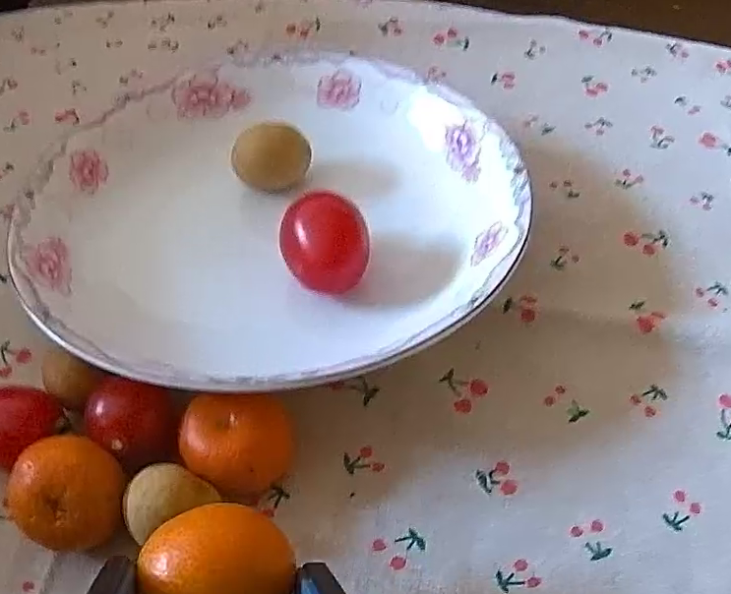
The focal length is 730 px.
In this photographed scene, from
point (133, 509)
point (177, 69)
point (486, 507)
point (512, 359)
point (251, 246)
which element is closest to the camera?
point (133, 509)

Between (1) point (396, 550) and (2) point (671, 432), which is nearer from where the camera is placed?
(1) point (396, 550)

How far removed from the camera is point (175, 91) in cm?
30.6

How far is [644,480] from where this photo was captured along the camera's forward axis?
21.2cm

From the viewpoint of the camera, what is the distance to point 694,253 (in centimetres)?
27.5

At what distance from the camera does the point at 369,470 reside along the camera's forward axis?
0.216 m

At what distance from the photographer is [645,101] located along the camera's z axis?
34.6cm

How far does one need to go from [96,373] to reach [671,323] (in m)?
0.198

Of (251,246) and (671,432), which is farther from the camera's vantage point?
(251,246)

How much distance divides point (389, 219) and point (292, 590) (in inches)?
6.67

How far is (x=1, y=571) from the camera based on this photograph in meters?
0.189

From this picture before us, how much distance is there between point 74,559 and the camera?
193mm

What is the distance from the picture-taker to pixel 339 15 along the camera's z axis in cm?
39.7

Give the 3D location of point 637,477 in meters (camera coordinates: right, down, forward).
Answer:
(0.086, 0.052, 0.213)

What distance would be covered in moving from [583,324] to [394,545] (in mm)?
105

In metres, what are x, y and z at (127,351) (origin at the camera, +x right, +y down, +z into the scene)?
(-0.074, 0.016, 0.221)

